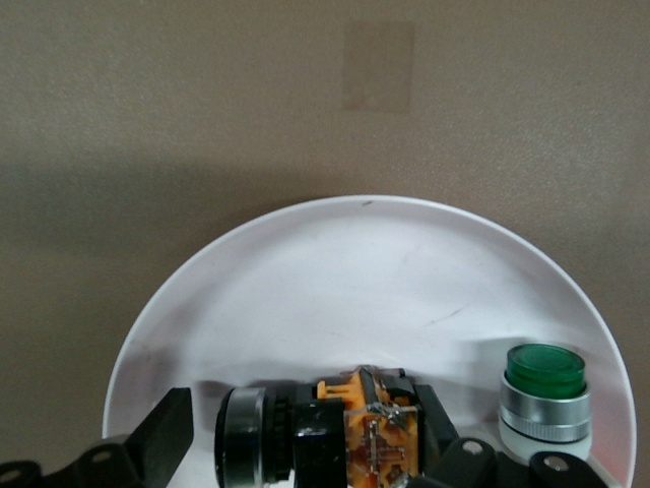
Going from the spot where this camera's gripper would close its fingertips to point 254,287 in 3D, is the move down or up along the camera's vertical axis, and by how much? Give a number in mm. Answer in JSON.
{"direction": "up", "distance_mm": 48}

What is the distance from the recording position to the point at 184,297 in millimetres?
137

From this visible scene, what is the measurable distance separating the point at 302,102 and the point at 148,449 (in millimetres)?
121

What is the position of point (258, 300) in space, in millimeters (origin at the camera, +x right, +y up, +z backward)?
(-26, -19, -145)

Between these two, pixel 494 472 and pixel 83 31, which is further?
pixel 83 31

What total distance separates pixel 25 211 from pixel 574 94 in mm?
201

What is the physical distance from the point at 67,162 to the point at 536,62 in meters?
0.17

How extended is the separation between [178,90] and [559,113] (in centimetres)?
13.3

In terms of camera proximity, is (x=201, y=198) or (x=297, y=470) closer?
(x=297, y=470)

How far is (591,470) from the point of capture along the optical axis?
9.5cm

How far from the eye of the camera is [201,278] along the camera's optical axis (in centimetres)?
13.6

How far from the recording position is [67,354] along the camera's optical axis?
0.15 metres

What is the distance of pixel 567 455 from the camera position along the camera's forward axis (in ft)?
0.32

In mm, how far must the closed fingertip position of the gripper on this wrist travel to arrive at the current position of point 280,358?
27

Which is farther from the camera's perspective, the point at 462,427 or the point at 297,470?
the point at 462,427

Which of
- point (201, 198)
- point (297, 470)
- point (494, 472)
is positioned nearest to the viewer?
point (494, 472)

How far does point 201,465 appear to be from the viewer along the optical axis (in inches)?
6.14

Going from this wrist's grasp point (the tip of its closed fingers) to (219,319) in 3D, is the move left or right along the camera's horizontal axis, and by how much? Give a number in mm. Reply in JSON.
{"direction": "left", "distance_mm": 30}

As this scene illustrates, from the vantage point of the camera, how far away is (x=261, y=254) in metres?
0.14

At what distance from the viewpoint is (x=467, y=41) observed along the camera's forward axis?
0.436 feet

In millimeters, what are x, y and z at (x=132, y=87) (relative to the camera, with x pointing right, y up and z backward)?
(-68, 56, -136)

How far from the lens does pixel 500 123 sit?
0.14m

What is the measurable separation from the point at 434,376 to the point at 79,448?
14.5 cm

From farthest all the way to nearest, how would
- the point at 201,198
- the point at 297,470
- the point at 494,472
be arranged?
the point at 201,198
the point at 297,470
the point at 494,472

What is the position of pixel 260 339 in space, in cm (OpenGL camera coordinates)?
(-2.5, -3.4, -14.8)

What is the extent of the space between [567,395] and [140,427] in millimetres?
133

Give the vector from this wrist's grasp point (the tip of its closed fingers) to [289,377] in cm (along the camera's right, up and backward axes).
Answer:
(-0.4, 1.3, 1.4)
